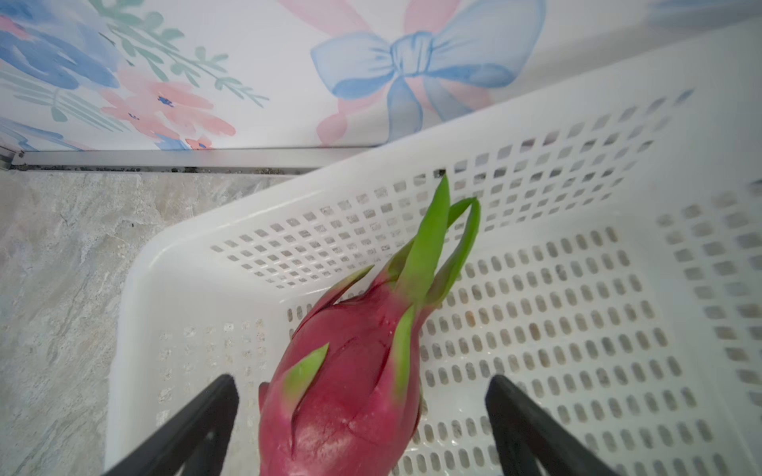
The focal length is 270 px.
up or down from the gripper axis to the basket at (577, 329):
down
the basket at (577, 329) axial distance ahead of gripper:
7cm
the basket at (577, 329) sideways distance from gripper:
14cm right
